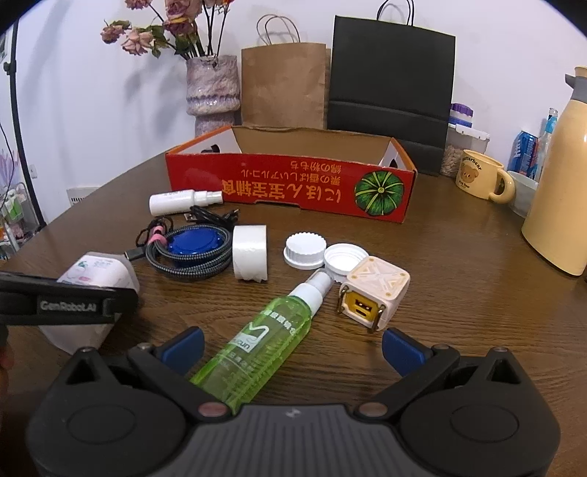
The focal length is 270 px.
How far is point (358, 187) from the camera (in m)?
0.308
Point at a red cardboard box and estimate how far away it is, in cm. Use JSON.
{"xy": [357, 174], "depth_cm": 29.8}
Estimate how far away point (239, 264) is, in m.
0.208
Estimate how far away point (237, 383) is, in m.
0.129
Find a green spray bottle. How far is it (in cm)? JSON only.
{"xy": [241, 368], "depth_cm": 13.4}
